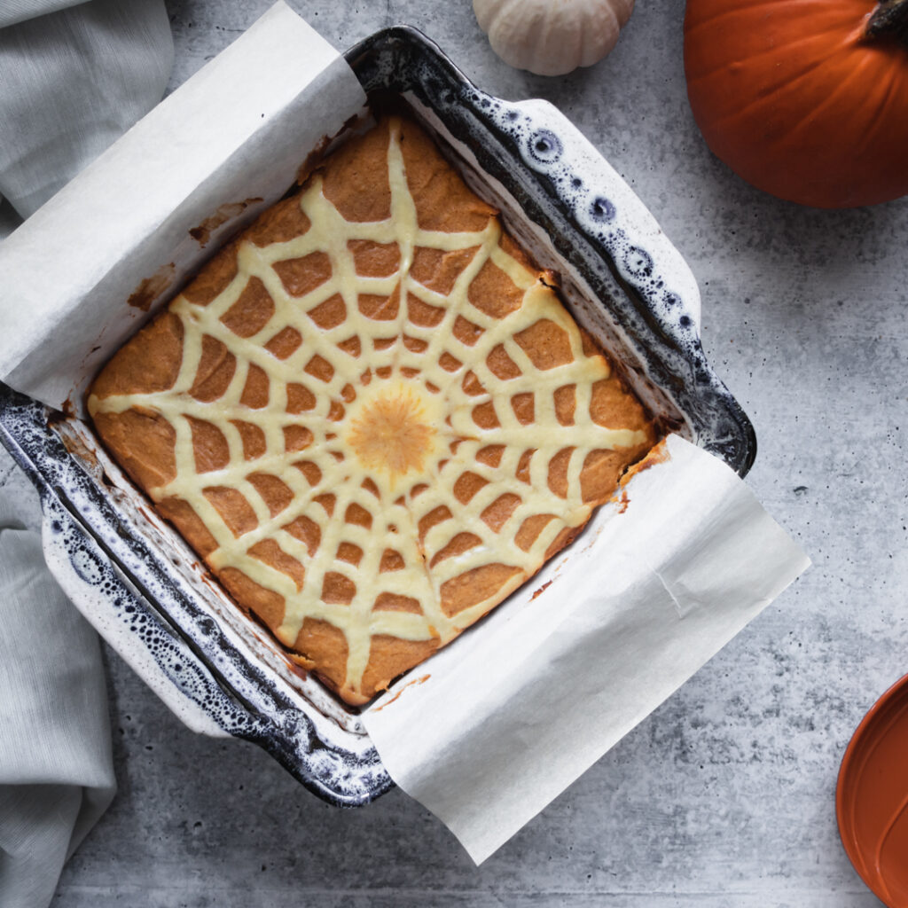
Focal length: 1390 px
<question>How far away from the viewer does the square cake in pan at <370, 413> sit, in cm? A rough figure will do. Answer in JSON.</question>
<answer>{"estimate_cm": 65}</answer>
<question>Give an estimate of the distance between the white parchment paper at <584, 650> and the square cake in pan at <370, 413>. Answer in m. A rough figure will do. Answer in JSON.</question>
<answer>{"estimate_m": 0.15}</answer>
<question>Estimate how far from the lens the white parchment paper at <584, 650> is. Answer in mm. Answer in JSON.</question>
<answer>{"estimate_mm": 609}</answer>
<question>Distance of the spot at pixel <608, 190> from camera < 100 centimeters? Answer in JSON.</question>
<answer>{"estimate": true}</answer>
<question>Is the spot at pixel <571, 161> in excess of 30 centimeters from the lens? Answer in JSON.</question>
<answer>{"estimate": true}</answer>
